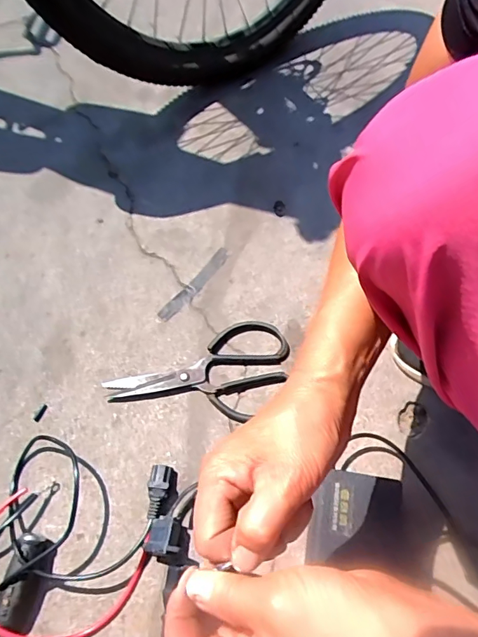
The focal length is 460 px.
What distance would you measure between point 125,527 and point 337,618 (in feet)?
1.098

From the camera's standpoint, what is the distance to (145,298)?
0.607 m

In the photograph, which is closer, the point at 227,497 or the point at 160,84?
the point at 227,497

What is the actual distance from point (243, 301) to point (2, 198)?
40.2 cm

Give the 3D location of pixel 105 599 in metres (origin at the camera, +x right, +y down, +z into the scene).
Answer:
(-0.132, 0.277, 0.458)

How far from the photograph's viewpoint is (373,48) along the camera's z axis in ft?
2.546

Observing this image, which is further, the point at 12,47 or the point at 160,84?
the point at 12,47

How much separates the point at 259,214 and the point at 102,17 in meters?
0.326

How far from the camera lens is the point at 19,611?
44.1 centimetres

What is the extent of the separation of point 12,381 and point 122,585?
27.0 centimetres

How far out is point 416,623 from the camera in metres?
0.205

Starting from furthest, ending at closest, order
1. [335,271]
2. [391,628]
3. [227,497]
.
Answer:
[335,271] → [227,497] → [391,628]

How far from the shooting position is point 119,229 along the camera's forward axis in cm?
65.8

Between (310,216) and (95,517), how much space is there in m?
0.460

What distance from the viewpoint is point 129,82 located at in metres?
0.728

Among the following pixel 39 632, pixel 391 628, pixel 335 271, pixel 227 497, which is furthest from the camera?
pixel 39 632

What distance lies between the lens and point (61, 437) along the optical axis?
53.5cm

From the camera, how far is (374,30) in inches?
31.39

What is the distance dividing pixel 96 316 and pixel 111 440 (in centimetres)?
16.1

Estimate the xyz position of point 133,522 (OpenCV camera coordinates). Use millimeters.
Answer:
(-111, 214, 486)

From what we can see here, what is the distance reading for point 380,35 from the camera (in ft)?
2.588

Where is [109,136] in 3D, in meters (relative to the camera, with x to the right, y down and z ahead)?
(-0.205, -0.286, 0.731)
